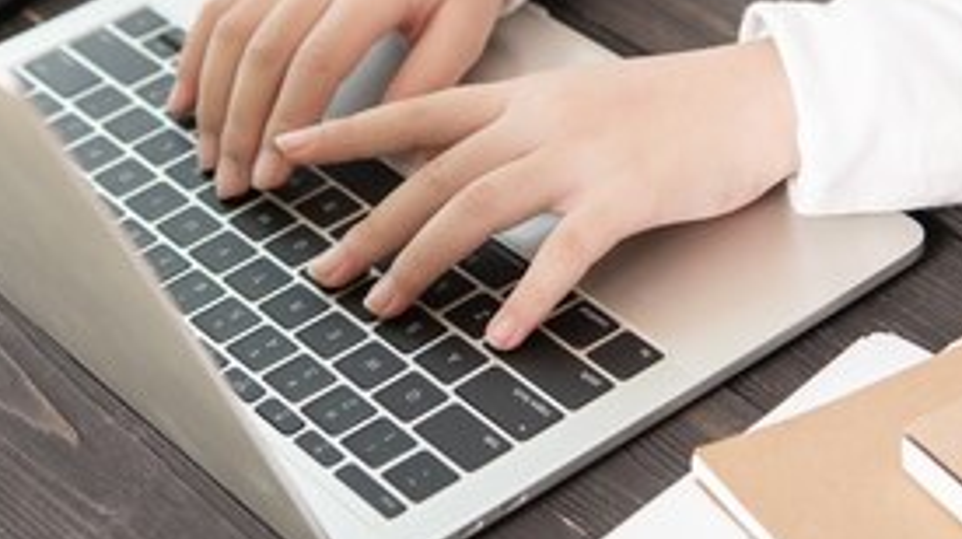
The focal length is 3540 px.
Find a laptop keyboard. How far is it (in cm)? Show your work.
Pixel: (302, 327)
Edges: (22, 68), (526, 439)
Size in pixels = sqrt((526 - 22)**2 + (439 - 68)**2) = 626 px
True size ~ 18.7 cm
Distance from the camera = focal length * true size / size in pixels = 3540 * 18.7 / 626 = 105.7 cm
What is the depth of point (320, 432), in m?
1.02
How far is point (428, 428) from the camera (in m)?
1.02
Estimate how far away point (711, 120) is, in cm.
109.0
